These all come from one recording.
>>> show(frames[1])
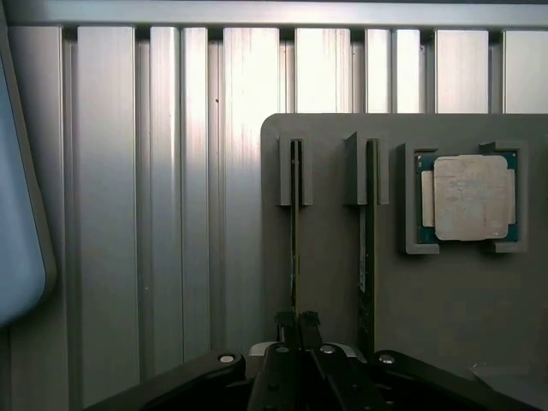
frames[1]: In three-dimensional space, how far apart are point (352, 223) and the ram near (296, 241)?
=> roughly 1.4 inches
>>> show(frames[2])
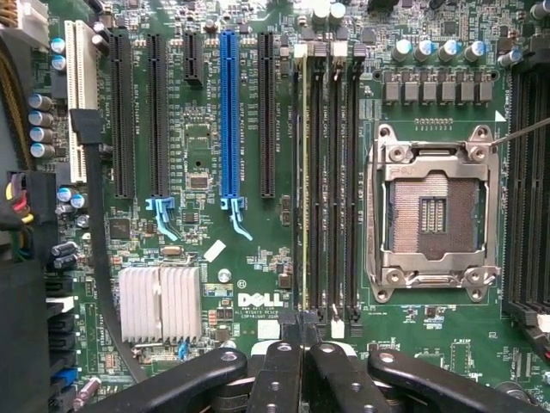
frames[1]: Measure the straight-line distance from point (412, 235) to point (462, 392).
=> roughly 3.9 inches
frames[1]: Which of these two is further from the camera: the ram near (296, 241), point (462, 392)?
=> the ram near (296, 241)
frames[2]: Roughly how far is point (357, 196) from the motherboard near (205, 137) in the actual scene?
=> roughly 3.7 inches
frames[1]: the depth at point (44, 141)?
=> roughly 7.2 inches
